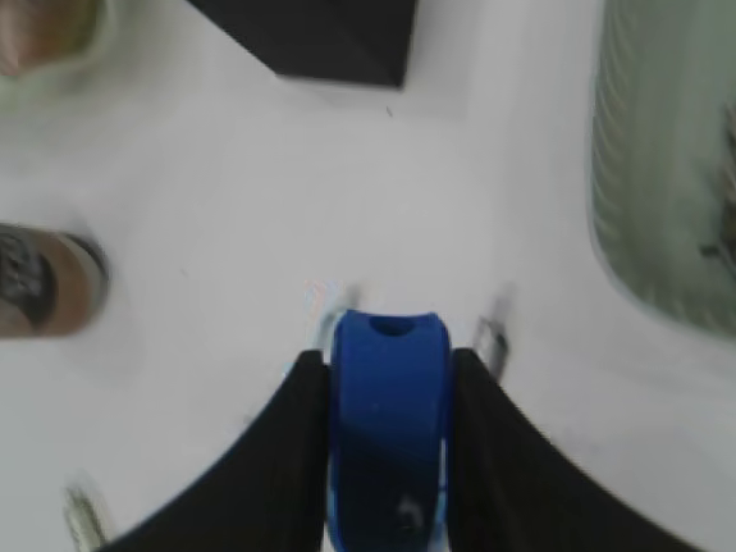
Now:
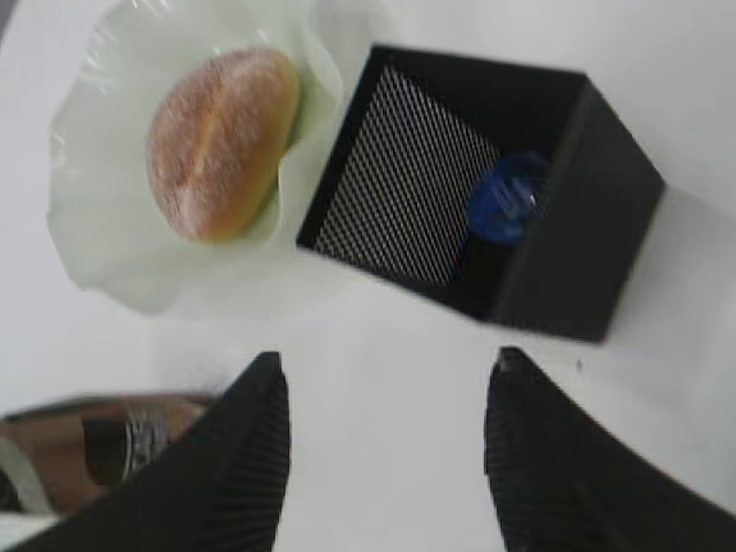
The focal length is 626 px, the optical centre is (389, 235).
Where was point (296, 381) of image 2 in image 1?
[152, 200]
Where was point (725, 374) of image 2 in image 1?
[485, 92]
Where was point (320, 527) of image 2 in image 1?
[195, 308]
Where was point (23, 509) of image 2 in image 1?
out of view
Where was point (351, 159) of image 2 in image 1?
out of view
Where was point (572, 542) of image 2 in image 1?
on the gripper
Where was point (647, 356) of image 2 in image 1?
[433, 95]
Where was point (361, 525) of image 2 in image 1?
[232, 293]
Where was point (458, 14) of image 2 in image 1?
out of view
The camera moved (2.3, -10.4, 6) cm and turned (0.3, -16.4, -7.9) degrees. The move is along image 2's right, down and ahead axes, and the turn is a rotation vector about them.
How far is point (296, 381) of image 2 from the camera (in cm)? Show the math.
Match in image 1: (152, 200)
Lens distortion: small
With the camera's turn undone = (152, 200) rotated by (-0.3, 16.4, 7.9) degrees = (347, 187)
Parallax in y = 187 - 381 = -194 px
Pixels from centre = 187 - 235 = -48 px
Depth = (focal length · move down - pixels from centre · move ahead) / parallax = (626 · (-10.4) - (-48) · 6) / (-194) = (-6510.4 - (-288)) / (-194) = -6222.4 / (-194) = 32.1 cm
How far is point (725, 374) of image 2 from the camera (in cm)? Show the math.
Match in image 1: (485, 92)
Lens distortion: small
With the camera's turn undone = (485, 92) rotated by (-0.3, 16.4, 7.9) degrees = (703, 111)
Parallax in y = 111 - 374 = -263 px
Pixels from centre = 111 - 235 = -124 px
Depth = (focal length · move down - pixels from centre · move ahead) / parallax = (626 · (-10.4) - (-124) · 6) / (-263) = (-6510.4 - (-744)) / (-263) = -5766.4 / (-263) = 21.9 cm
